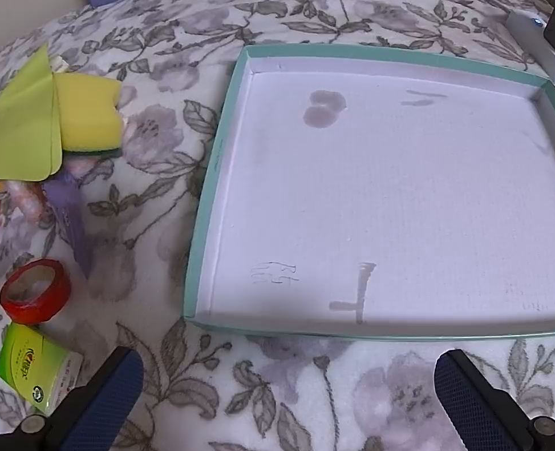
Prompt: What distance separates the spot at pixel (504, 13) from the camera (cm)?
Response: 34.0 cm

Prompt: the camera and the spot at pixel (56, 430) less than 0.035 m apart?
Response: no

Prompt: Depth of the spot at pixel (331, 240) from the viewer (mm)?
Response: 219 mm

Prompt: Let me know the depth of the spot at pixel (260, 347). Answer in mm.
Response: 196 mm

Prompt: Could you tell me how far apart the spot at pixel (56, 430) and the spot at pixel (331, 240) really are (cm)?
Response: 18.6 cm

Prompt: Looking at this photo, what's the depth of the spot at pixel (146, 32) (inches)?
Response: 13.7 in

